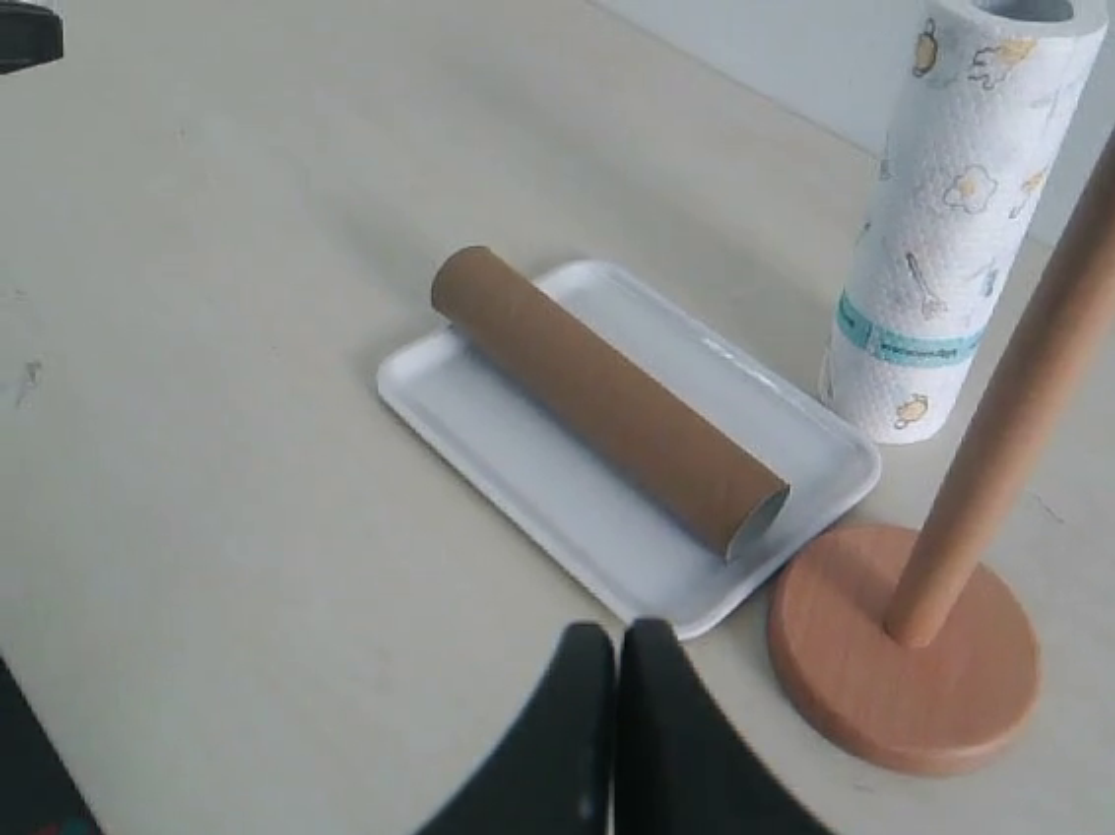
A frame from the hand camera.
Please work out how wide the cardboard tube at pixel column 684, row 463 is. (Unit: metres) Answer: The cardboard tube at pixel column 684, row 463: about 0.05 metres.
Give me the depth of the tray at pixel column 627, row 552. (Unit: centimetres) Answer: Close to 51 centimetres.
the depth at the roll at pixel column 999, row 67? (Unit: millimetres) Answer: About 423 millimetres from the camera.
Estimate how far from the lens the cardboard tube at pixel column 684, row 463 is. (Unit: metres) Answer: 0.51 metres or so.
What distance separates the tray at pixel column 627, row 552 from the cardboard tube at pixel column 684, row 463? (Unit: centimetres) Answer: 6 centimetres
